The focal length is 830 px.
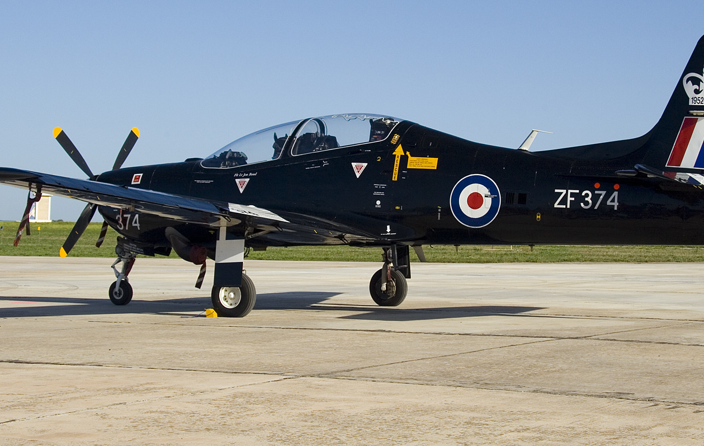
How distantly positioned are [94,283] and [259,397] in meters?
18.0

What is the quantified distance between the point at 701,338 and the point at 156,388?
7697 millimetres

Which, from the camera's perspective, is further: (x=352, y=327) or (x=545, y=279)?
(x=545, y=279)

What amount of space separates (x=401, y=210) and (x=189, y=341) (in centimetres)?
509

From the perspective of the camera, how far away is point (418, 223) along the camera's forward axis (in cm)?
1497

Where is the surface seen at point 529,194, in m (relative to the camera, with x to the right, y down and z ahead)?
(3.01, -0.48, 13.97)

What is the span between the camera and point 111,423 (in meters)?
6.21

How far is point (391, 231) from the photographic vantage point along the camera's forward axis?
50.0 ft

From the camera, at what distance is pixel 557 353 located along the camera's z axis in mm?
9961

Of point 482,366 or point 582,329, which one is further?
point 582,329

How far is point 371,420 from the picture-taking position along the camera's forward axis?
6278 millimetres

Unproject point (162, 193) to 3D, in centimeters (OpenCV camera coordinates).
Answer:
(-357, -56, 1581)

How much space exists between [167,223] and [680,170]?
9.28 meters

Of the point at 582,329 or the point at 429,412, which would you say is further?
the point at 582,329

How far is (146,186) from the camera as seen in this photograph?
661 inches

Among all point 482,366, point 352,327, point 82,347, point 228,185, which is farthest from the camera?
point 228,185

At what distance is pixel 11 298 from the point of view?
1914 centimetres

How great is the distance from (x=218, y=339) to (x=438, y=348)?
3.14 m

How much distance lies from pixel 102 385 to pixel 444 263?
1218 inches

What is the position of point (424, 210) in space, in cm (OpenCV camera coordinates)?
(130, -22, 1487)

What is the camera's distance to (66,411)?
6655 mm

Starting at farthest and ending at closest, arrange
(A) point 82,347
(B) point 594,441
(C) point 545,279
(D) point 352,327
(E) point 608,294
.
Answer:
(C) point 545,279, (E) point 608,294, (D) point 352,327, (A) point 82,347, (B) point 594,441

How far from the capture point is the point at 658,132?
44.5ft
